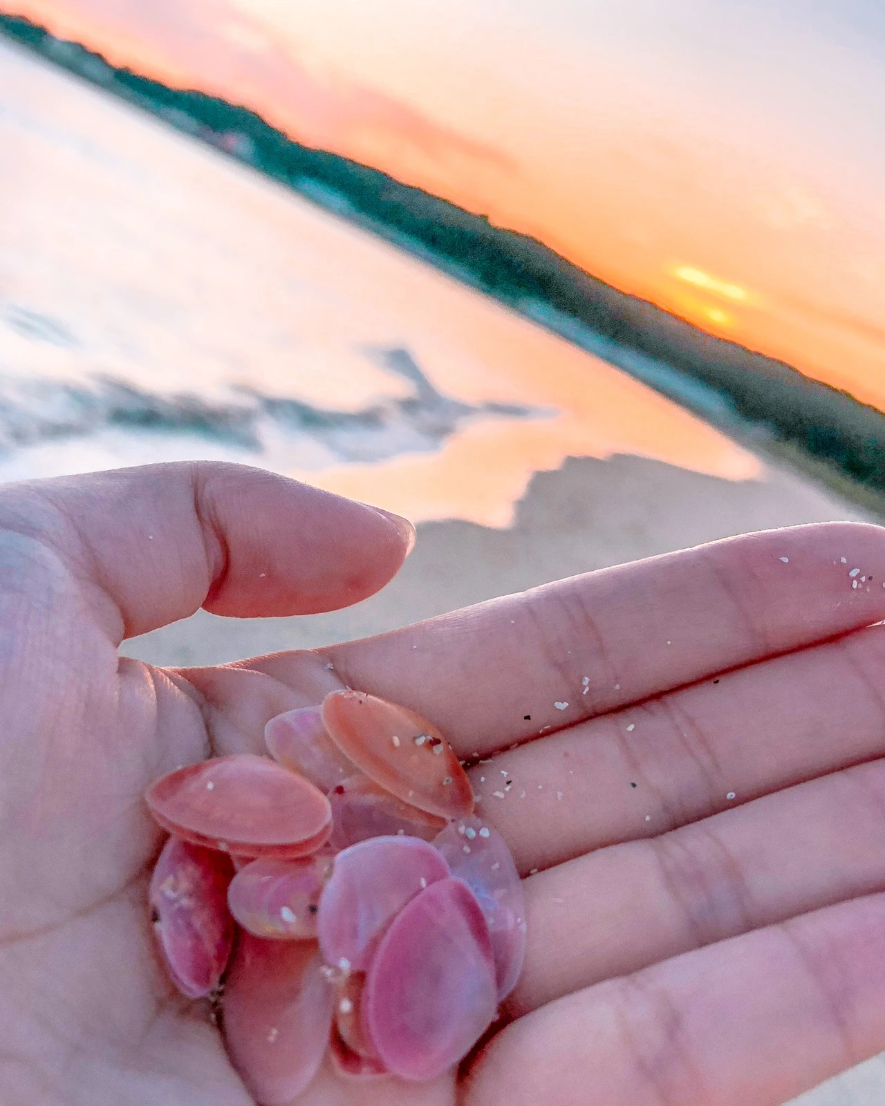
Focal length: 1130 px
Prompt: Please estimate how far the pink seashell at (431, 982) lies from the spot at pixel (785, 902). Round it.
Response: 0.06 meters.

Prompt: Need depth of the spot at pixel (684, 877) from the camera. Round it.
Response: 0.19 meters.

Prompt: Assess if the spot at pixel (311, 667) is at a larger distance from the camera than the pink seashell at (431, 982). Yes or no?
Response: Yes.

